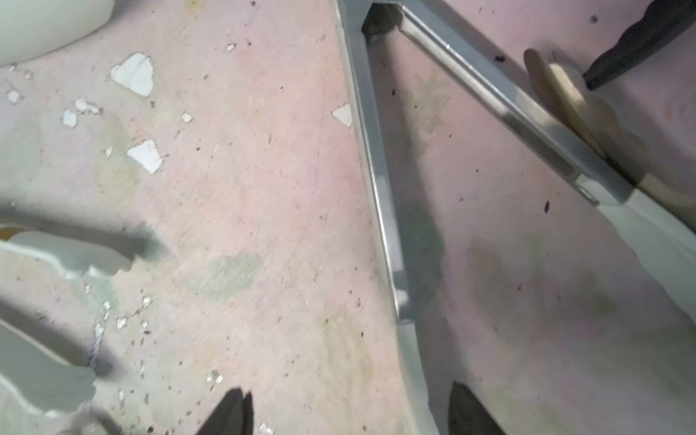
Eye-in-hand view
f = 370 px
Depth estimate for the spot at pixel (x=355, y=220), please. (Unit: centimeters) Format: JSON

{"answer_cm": 17}

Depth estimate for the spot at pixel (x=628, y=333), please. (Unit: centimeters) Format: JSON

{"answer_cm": 16}

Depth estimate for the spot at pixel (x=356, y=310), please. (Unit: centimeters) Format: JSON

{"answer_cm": 17}

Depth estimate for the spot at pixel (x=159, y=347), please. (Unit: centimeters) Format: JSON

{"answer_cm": 18}

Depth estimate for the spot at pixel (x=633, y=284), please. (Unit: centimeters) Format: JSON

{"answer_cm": 16}

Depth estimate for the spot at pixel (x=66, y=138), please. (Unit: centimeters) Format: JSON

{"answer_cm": 17}

